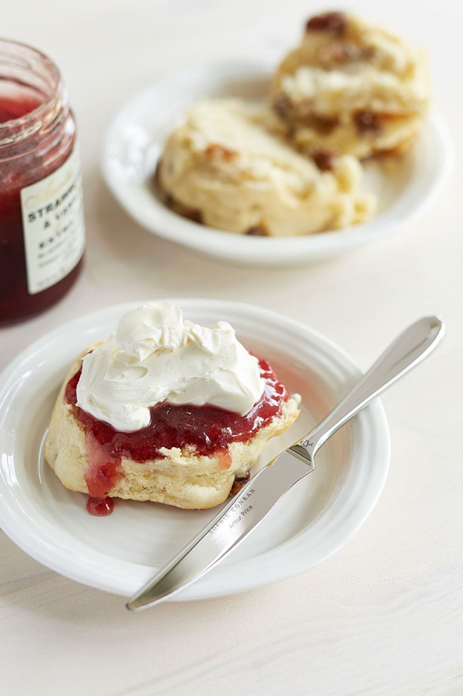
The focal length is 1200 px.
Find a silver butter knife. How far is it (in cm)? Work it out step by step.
Position in the image: (285, 470)
Endpoints: (132, 609), (441, 319)
Apparent size = sqrt((441 - 132)^2 + (609 - 319)^2) = 424 px
True size: about 13.9 cm
Depth = focal length * true size / apparent size = 1200 * 13.9 / 424 = 39.3 cm
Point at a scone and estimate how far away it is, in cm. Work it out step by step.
Position in the image: (165, 413)
Endpoints: (46, 442), (282, 384)
Apparent size = sqrt((282 - 46)^2 + (442 - 384)^2) = 243 px
True size: about 7.9 cm
Depth = focal length * true size / apparent size = 1200 * 7.9 / 243 = 39.0 cm
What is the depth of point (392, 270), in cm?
52.5
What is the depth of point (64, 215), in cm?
46.1
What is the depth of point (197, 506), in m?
0.397
